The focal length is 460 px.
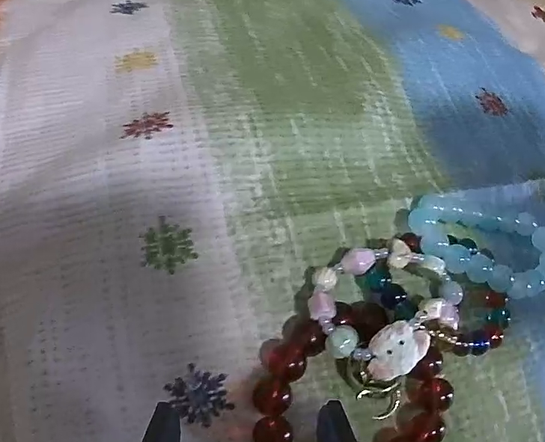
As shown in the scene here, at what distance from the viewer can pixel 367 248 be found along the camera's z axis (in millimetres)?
182

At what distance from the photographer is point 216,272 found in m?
0.169

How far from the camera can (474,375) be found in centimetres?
16.1

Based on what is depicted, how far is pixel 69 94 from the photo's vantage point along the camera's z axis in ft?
0.691

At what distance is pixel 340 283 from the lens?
6.81 inches

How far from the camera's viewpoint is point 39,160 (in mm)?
186

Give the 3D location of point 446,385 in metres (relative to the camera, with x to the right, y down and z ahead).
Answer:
(0.065, 0.058, 0.153)

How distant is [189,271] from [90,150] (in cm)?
7.5

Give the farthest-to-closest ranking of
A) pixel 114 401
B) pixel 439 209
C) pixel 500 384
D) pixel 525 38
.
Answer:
pixel 525 38
pixel 439 209
pixel 500 384
pixel 114 401

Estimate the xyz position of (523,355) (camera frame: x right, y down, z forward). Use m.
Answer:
(0.107, 0.052, 0.167)

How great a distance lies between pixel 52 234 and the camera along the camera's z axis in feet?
0.551

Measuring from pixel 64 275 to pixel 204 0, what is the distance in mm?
198

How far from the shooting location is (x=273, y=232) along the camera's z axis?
0.181 metres

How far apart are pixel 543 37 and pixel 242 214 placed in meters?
0.308

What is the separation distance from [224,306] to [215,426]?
0.043 meters

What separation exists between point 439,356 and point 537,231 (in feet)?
0.301

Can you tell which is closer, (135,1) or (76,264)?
(76,264)

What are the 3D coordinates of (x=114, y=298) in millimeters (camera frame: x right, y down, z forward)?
(-57, 27, 159)

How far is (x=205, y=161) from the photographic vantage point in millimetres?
194

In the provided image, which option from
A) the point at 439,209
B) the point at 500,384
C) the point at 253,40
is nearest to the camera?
the point at 500,384

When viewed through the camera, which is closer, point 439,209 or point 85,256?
point 85,256

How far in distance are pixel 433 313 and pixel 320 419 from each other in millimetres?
69

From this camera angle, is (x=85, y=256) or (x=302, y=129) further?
(x=302, y=129)
